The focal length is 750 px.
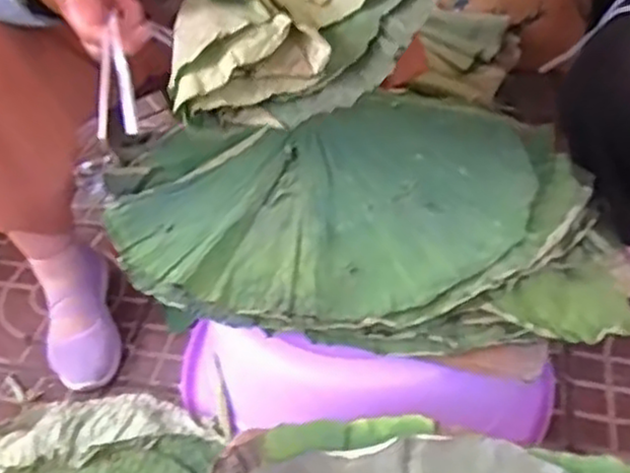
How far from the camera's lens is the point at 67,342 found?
1.069m

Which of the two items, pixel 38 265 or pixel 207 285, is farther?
pixel 38 265

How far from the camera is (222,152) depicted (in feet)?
3.122

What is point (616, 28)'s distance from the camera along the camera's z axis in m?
0.773

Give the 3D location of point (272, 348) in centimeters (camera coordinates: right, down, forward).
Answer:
(-5.1, 13.5, 89.6)

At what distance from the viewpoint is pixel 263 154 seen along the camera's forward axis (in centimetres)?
92.3

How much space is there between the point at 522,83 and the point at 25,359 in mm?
1004

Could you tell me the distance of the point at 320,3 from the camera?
0.659m

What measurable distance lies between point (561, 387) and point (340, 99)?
565 mm

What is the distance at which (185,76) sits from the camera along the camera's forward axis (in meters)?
0.630

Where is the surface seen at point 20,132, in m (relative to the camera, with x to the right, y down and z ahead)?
(-0.413, -0.146, 1.042)

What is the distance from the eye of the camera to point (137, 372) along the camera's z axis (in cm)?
106.9

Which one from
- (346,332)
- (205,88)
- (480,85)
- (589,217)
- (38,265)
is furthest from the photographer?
(480,85)

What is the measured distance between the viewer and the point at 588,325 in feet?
2.548

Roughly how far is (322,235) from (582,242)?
0.287 meters

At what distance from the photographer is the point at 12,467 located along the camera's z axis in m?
0.891

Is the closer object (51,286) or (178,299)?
(178,299)

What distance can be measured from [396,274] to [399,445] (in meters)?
0.244

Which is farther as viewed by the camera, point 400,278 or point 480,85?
point 480,85

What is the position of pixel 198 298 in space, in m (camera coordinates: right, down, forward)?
(-0.123, 0.066, 0.784)

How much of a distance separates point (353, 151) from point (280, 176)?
9.4 centimetres

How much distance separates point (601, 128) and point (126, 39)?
49.7 centimetres

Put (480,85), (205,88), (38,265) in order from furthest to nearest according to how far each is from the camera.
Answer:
(480,85) > (38,265) > (205,88)
